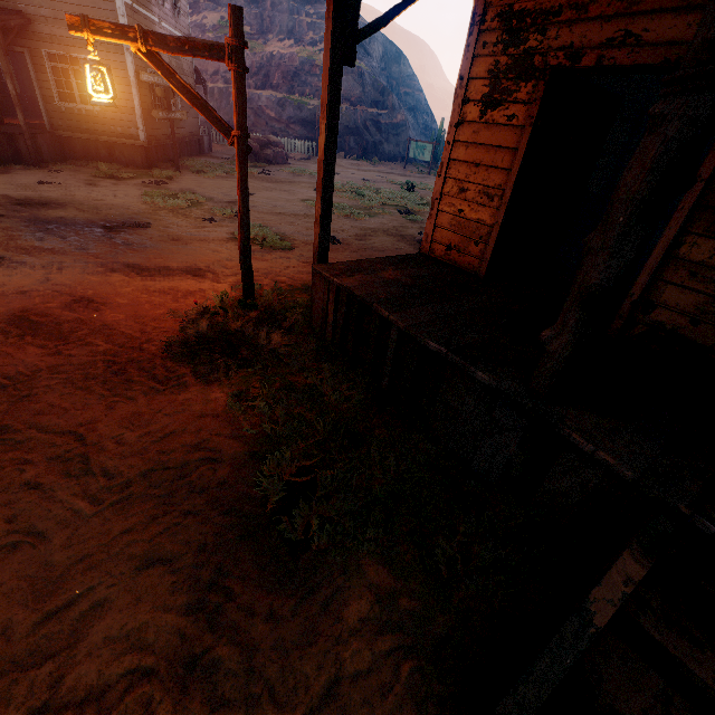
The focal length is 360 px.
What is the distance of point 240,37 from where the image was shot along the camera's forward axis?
12.5ft

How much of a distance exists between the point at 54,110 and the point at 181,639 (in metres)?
17.9

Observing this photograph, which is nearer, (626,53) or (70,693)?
(70,693)

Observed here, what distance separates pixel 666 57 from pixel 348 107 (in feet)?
108

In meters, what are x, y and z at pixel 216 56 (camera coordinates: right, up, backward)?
(-1.52, 3.24, -3.85)

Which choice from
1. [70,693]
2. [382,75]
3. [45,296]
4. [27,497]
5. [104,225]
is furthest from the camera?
[382,75]

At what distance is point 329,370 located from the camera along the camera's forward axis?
13.9ft

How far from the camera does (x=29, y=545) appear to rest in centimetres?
230

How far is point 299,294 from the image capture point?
6.09 metres

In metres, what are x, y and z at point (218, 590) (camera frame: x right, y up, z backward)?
(-0.86, -1.44, -2.21)

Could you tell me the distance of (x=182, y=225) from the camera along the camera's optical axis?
871 cm

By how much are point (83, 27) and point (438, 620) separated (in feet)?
19.4

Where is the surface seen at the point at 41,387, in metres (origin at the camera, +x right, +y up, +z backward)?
(-3.10, -0.29, -3.51)

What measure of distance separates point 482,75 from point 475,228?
1.68m

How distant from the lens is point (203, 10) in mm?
36094

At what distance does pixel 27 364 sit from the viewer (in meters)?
3.76

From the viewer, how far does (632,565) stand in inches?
66.7

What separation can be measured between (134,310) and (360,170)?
22.5m

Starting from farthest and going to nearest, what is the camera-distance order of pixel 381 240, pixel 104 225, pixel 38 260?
pixel 381 240 → pixel 104 225 → pixel 38 260

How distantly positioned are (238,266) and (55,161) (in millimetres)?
11985

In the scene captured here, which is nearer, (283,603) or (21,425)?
(283,603)

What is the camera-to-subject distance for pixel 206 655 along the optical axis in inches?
75.9

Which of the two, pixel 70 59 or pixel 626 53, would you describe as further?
pixel 70 59
